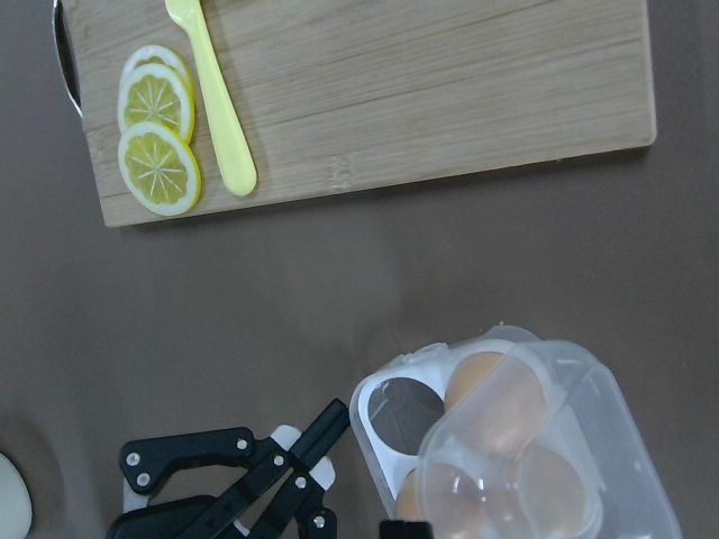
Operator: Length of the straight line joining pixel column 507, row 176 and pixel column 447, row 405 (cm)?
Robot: Around 11.1 cm
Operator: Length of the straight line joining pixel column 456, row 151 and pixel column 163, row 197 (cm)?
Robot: Around 18.2 cm
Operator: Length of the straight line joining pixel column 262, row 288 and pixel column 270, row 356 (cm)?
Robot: Around 4.5 cm
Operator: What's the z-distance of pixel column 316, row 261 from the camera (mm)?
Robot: Around 304 mm
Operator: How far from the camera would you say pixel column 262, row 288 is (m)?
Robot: Around 0.325 m
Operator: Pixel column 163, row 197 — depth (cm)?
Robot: Around 31.7 cm
